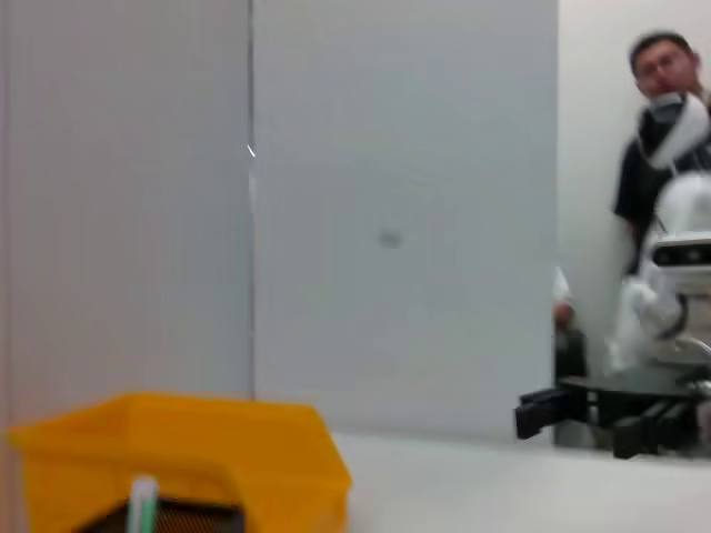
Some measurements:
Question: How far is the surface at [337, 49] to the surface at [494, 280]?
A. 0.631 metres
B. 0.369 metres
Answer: B

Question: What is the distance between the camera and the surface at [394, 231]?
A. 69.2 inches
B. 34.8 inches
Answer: B

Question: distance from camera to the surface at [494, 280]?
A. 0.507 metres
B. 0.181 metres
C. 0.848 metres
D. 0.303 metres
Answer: C

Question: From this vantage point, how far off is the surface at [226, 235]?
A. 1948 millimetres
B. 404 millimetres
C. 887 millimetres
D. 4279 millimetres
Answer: C

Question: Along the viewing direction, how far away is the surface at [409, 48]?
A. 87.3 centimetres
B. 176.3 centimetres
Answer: A

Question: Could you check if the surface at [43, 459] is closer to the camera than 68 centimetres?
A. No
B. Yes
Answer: B

